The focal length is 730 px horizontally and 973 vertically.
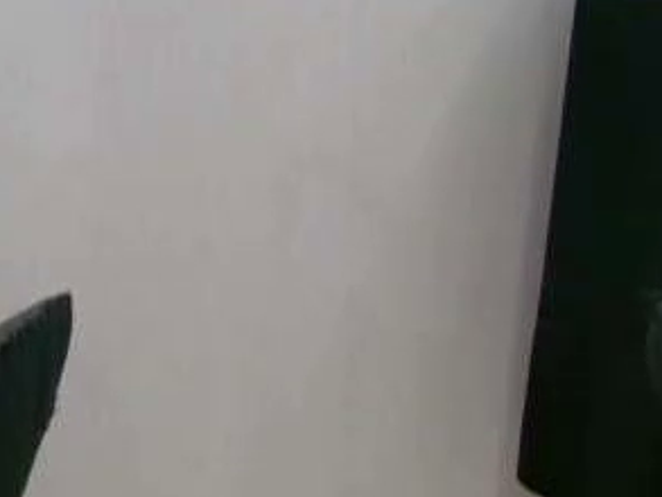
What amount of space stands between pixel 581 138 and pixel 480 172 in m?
0.084

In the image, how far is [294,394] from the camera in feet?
1.620

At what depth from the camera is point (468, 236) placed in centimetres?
46.6

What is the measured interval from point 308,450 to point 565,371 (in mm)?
181

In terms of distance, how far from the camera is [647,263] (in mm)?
406

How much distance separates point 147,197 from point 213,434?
0.133 m

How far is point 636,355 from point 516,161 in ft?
0.364

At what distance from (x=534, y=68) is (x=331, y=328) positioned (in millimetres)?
174

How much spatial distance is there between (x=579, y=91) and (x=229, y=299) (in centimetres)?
23.3

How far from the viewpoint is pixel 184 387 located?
494 mm

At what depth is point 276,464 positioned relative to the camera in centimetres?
50.7

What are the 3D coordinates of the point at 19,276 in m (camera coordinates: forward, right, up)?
(0.477, -0.206, -0.015)

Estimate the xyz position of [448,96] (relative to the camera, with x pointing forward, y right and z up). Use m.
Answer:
(0.446, 0.072, 0.067)

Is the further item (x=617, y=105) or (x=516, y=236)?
(x=516, y=236)

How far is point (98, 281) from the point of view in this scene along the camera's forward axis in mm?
476

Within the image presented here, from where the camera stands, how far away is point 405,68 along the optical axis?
0.442 m

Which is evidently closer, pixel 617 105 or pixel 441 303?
pixel 617 105

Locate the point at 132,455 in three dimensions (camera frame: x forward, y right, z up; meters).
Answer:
(0.506, -0.140, -0.111)

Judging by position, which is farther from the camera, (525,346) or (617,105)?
(525,346)

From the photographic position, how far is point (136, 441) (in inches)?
19.83

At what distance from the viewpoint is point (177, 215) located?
1.527 feet
